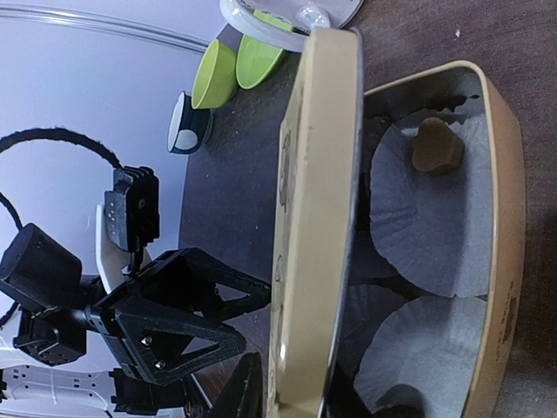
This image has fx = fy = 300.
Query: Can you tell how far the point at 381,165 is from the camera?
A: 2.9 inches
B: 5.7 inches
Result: B
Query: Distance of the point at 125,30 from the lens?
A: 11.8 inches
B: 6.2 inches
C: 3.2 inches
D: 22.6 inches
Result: D
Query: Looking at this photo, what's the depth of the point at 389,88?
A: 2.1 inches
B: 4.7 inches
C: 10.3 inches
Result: B
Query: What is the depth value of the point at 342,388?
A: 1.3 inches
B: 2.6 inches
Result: B
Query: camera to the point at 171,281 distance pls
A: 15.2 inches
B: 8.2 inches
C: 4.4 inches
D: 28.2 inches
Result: B
